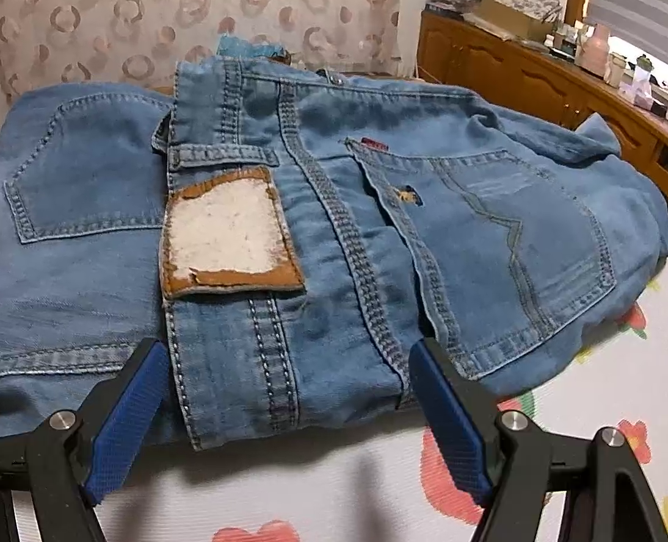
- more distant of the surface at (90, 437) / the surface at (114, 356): The surface at (114, 356)
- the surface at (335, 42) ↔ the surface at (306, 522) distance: 2078 mm
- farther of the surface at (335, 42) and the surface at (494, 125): The surface at (335, 42)
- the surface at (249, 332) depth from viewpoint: 126 mm
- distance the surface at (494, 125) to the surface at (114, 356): 335 mm
